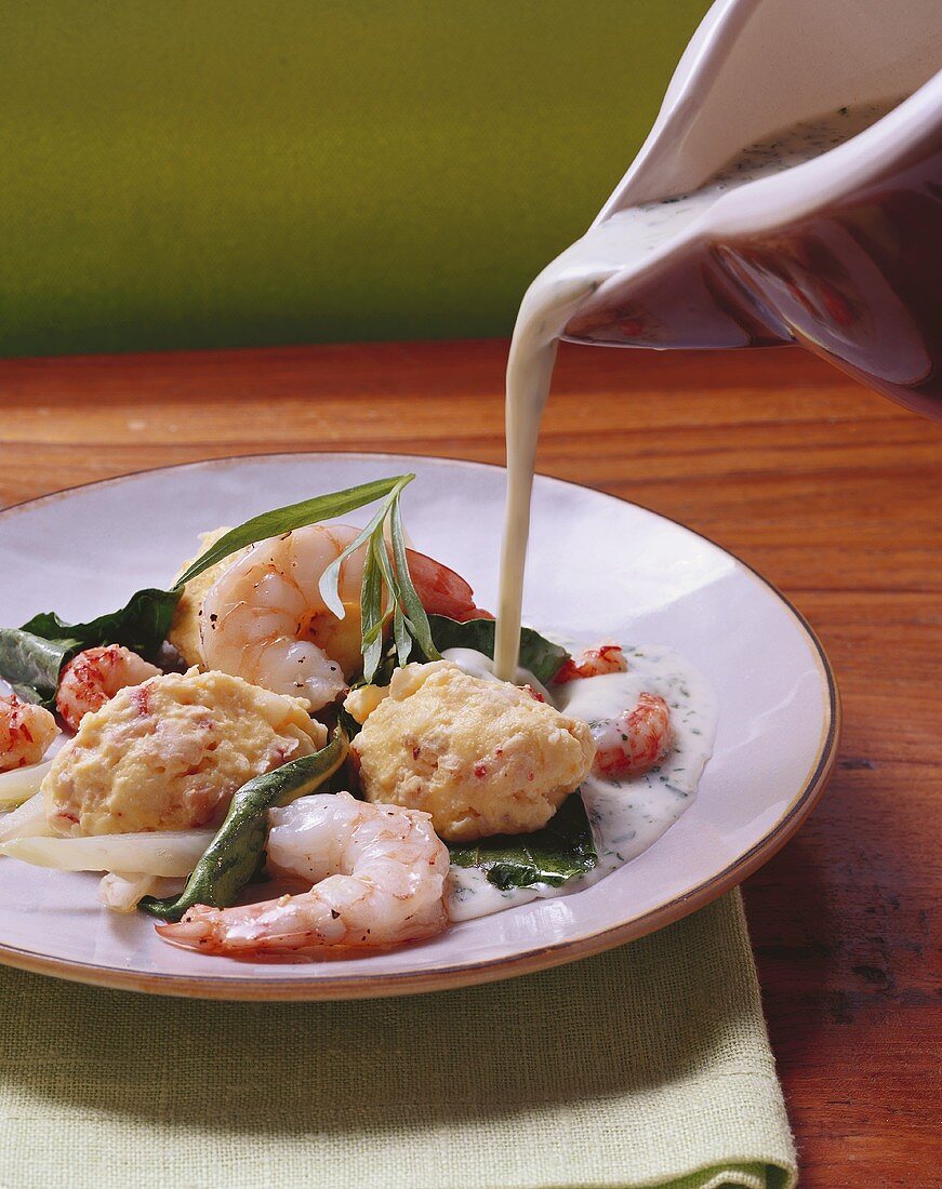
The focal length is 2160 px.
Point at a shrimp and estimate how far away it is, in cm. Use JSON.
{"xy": [345, 891], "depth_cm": 48.6}
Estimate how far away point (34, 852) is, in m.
0.510
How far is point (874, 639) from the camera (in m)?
0.657
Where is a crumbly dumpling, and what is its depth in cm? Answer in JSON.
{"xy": [173, 752], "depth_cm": 52.4}
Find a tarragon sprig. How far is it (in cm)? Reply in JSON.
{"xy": [383, 589], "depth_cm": 59.3}
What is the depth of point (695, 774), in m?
0.560
